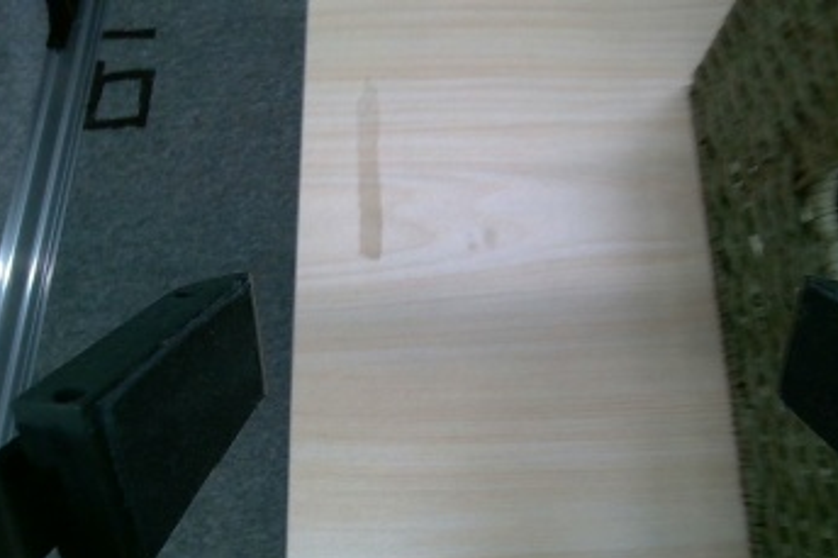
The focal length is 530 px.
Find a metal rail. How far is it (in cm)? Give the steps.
Position in the image: (30, 230)
Endpoints: (7, 215), (62, 226)
Size in pixels = √((62 − 7)² + (226 − 215)²) = 56 px
Physical size ≈ 9.4 cm
Depth = focal length × physical size / size in pixels = 530 × 9.4 / 56 = 89.0 cm
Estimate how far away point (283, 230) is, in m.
0.919
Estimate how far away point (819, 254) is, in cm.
16.2
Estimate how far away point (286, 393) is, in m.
0.854
